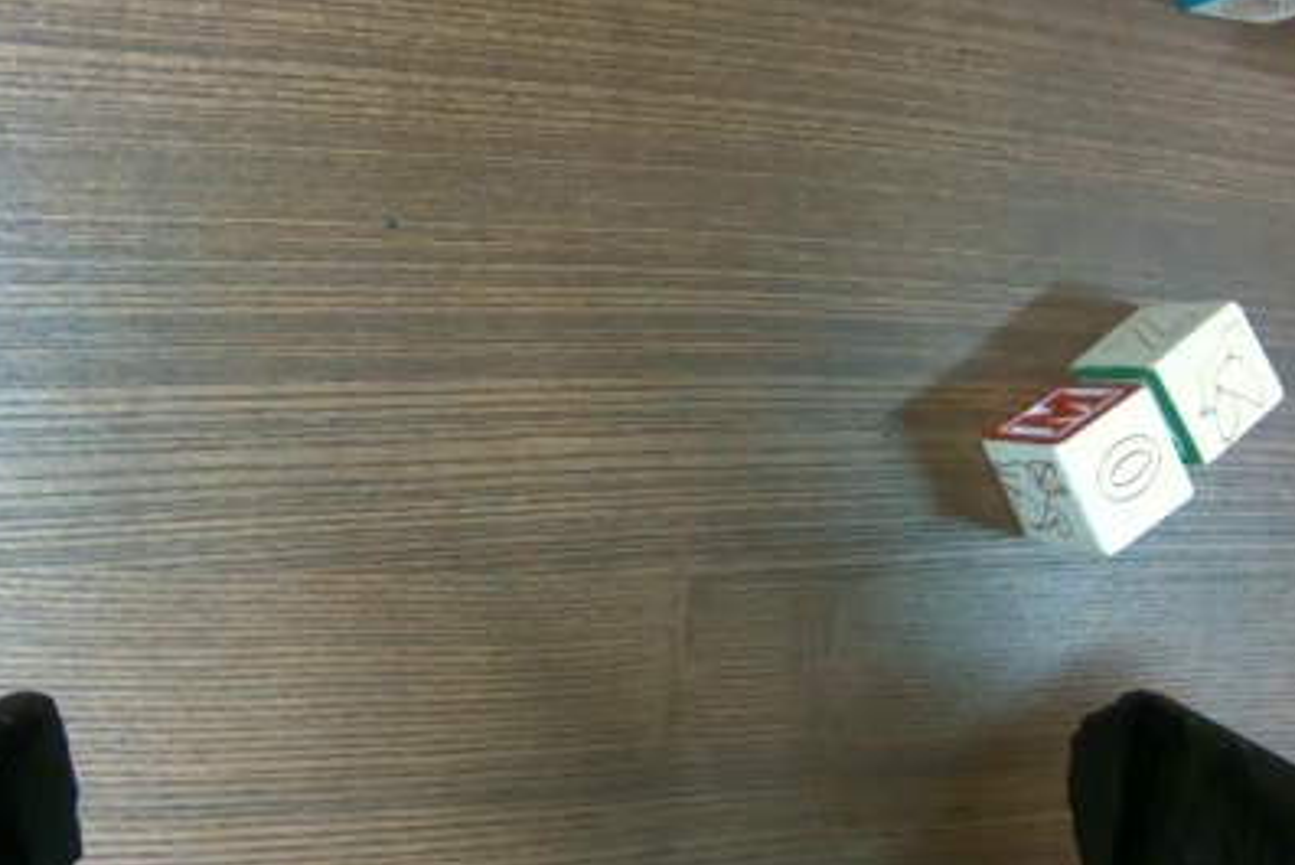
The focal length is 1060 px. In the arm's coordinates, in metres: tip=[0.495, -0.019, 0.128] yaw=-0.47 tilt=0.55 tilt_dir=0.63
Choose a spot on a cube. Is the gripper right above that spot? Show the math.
Cube: at (1087, 465)
Where the gripper would land: (416, 548)
Offset right in the image: about 0.150 m
Offset up in the image: about 0.019 m
Image right, in the arm's axes = (cos(yaw), sin(yaw)) = (cos(-0.47), sin(-0.47)) = (0.892, -0.453)
Image up, in the arm's axes = (-sin(yaw), cos(yaw)) = (0.453, 0.892)
Move = offset right * image right + offset up * image up = 0.150 * (0.892, -0.453) + 0.019 * (0.453, 0.892) = (0.142, -0.051) m
New position = tip + move = (0.495, -0.019) + (0.142, -0.051) = (0.637, -0.070) m
Distance to move = sqrt(0.142^2 + (-0.051)^2) = 0.151 m
Lined up (within 0.02 m)? 0.151 >= 0.02, so no
